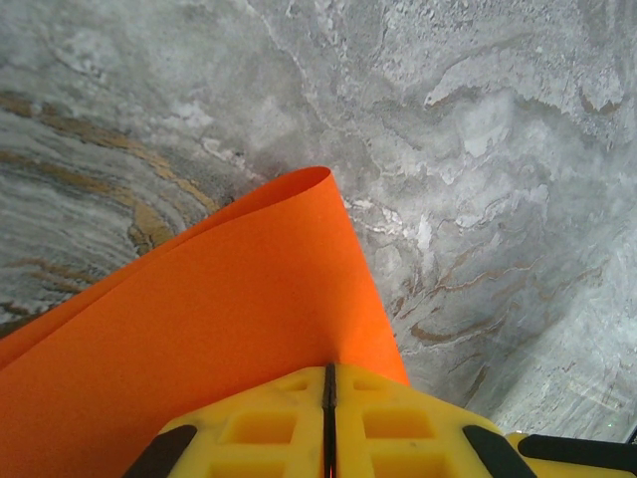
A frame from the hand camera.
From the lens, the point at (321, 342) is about 8.6 cm away.
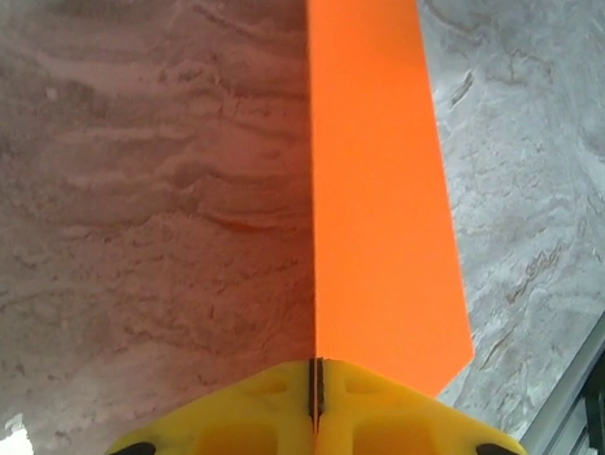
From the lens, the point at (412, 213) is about 20.2 cm away.
